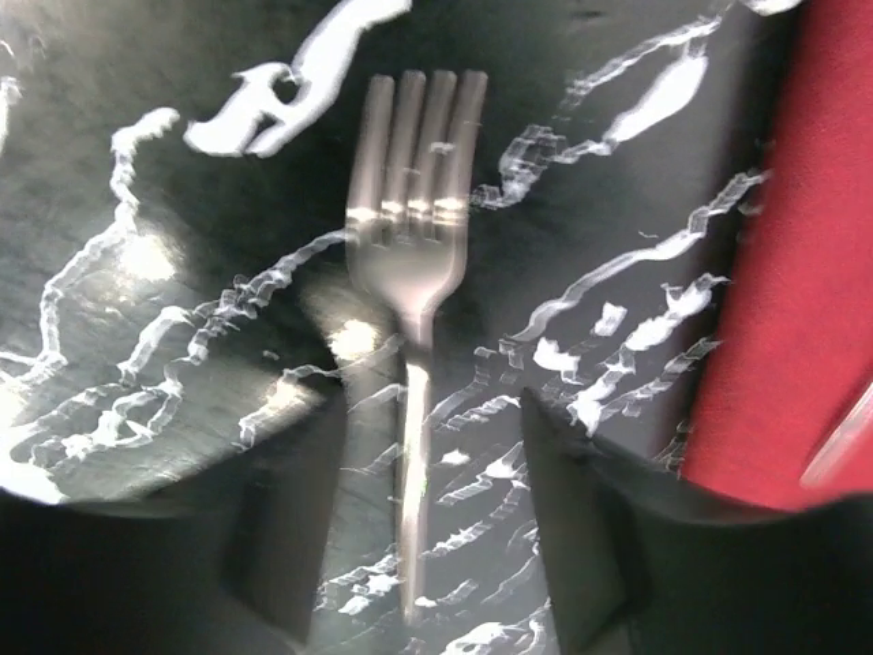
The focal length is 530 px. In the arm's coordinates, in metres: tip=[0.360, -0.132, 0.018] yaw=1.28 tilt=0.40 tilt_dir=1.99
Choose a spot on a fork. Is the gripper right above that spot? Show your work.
Fork: pixel (407, 205)
Going straight down, the gripper lands at: (421, 379)
Error right in the picture ~ -0.004 m
Error up in the picture ~ 0.054 m
Picture right, in the arm's axes = (cos(yaw), sin(yaw)) = (cos(1.28), sin(1.28)) = (0.287, 0.958)
Picture up, in the arm's axes = (-sin(yaw), cos(yaw)) = (-0.958, 0.287)
Move = error right * picture right + error up * picture up = -0.004 * (0.287, 0.958) + 0.054 * (-0.958, 0.287) = (-0.053, 0.012) m
Goal = tip + move = (0.360, -0.132) + (-0.053, 0.012) = (0.307, -0.120) m
Distance to move = sqrt((-0.053)**2 + 0.012**2) = 0.054 m
Lined up (within 0.02 m)? 0.054 >= 0.02, so no
